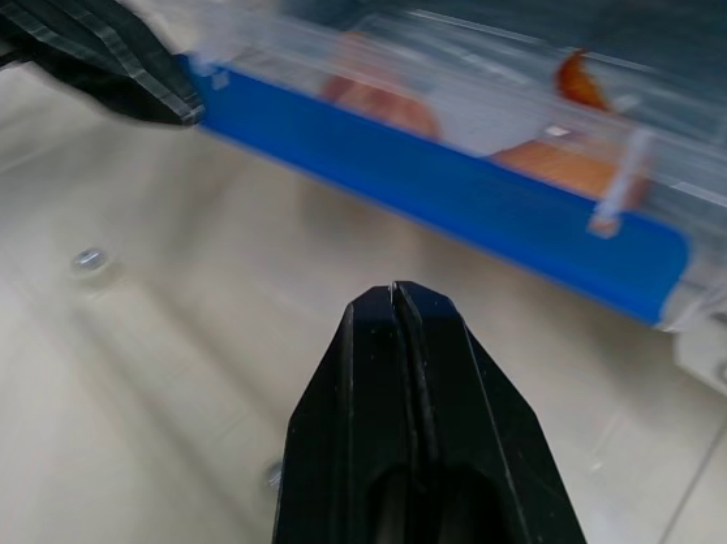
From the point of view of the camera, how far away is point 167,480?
0.154 m

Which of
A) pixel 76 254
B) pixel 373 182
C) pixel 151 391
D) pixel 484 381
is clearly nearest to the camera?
pixel 484 381

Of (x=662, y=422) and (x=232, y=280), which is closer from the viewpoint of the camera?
(x=662, y=422)

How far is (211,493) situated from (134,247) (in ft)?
0.376

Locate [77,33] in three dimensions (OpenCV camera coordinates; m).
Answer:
(-0.073, -0.061, 0.129)

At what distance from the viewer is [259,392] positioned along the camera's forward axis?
6.68 inches

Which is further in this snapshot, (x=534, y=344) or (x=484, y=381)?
(x=534, y=344)

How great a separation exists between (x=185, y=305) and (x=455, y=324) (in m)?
0.147

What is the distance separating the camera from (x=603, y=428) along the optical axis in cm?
15.7

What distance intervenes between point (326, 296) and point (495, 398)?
0.137m

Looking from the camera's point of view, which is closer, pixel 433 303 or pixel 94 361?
pixel 433 303

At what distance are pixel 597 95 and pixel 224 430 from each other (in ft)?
0.581

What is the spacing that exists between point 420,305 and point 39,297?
18.3cm

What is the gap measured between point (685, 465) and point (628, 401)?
0.074 ft

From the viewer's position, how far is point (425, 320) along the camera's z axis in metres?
0.075

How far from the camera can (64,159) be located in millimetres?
265

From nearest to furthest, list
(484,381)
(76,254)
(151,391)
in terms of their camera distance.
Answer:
(484,381) < (151,391) < (76,254)

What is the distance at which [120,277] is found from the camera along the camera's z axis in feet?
0.679

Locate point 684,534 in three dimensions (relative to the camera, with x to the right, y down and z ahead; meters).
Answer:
(0.087, 0.071, 0.138)

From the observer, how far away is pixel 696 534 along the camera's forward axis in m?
0.138

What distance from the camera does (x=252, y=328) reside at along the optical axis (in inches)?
7.42

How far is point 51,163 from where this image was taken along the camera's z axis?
0.263 m

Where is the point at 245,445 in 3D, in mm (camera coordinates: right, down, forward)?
(-36, 53, 158)
